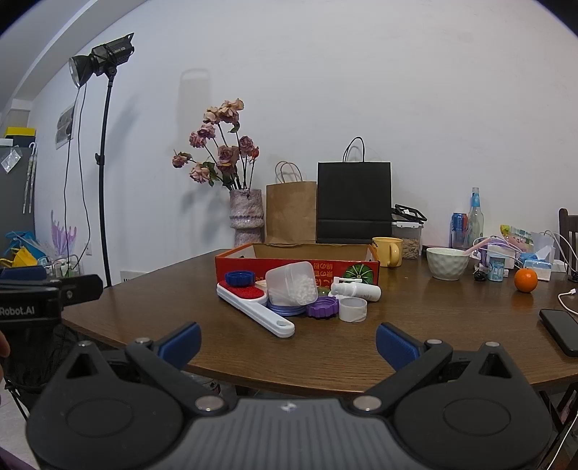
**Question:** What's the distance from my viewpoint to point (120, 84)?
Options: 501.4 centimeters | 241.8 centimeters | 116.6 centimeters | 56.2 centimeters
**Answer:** 116.6 centimeters

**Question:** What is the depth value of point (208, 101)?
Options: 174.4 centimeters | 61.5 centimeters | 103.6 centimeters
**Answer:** 103.6 centimeters

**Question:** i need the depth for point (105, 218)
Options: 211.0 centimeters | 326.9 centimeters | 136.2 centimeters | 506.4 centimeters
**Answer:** 136.2 centimeters

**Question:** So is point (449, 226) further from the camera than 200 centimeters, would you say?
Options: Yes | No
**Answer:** No

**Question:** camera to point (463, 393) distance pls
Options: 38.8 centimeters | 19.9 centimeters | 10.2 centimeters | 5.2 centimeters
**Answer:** 5.2 centimeters

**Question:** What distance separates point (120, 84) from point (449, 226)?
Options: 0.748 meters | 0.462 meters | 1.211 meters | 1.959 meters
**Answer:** 1.959 meters

